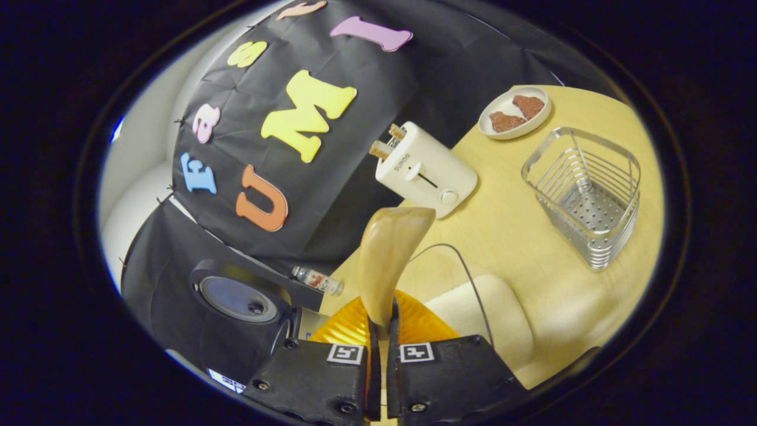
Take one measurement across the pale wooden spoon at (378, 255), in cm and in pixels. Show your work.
Real size ~ 2.4 cm
Edges: (359, 247), (405, 267)
Size in pixels = sqrt((405 - 359)**2 + (267 - 247)**2) = 50 px
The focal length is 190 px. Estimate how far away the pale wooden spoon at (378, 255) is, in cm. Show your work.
Depth = focal length * real size / size in pixels = 190 * 2.4 / 50 = 9.1 cm
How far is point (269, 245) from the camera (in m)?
0.89
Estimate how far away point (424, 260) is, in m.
0.37
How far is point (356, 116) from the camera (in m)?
0.58
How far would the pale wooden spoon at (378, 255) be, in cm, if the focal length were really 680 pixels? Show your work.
Depth = focal length * real size / size in pixels = 680 * 2.4 / 50 = 32.6 cm
